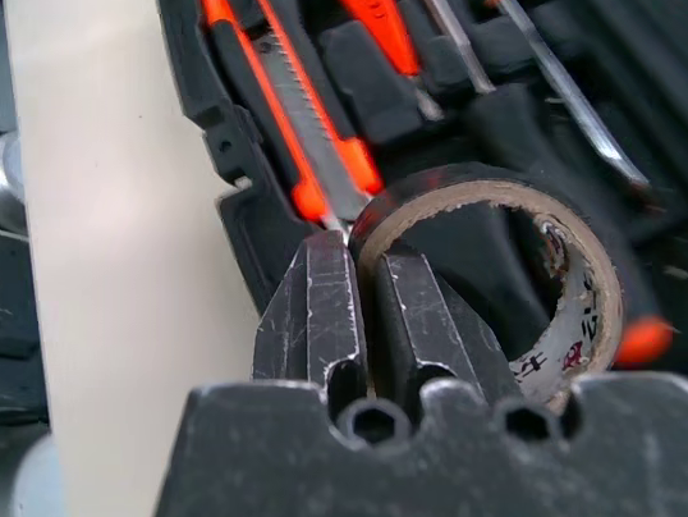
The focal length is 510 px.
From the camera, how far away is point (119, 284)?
7.48 inches

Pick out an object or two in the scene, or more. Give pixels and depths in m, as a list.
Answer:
- dark-grey tape roll (496, 270): 0.141 m

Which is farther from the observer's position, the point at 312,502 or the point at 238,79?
the point at 238,79

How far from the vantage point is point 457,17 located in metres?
0.175

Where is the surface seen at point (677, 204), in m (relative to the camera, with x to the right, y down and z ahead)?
(0.098, -0.016, 0.153)

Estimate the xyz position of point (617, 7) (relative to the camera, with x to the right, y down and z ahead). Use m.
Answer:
(0.087, -0.080, 0.160)

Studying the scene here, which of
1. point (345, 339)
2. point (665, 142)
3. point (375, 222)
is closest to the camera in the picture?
point (345, 339)

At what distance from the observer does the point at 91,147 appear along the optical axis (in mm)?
210

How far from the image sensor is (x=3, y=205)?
32.3 cm

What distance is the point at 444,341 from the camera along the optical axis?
0.066 metres

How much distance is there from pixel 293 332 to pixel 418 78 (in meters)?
0.130

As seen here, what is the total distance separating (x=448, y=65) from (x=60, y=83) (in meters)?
0.174

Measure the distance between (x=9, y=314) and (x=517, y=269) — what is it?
0.269 metres

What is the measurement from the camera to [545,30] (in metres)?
0.168

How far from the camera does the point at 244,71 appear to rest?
176mm

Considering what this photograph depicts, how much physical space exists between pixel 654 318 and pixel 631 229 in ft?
0.094

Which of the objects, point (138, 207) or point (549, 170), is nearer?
point (549, 170)

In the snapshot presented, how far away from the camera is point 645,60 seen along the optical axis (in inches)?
6.14
